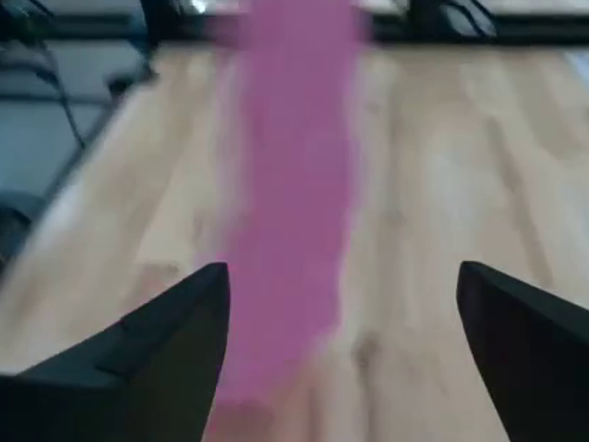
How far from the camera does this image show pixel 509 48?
57.8cm

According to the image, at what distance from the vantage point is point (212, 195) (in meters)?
0.412

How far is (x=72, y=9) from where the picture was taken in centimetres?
70.1

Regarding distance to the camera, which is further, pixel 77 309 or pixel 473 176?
pixel 473 176

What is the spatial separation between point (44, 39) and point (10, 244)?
42.9cm

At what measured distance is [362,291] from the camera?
1.087 ft

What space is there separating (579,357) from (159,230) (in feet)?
1.166

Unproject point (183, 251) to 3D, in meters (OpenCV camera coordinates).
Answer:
(-0.089, 0.025, 0.367)

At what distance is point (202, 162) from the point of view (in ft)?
1.468

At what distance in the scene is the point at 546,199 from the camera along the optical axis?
384mm

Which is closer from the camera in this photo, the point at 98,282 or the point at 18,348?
the point at 18,348

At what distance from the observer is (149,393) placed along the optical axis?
6.3cm

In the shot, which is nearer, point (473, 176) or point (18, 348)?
point (18, 348)

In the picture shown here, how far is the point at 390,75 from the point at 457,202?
227mm

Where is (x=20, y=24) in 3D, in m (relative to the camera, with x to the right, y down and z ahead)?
(-0.394, -0.283, 0.650)

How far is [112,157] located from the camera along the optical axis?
459mm

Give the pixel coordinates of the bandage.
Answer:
[283,171]
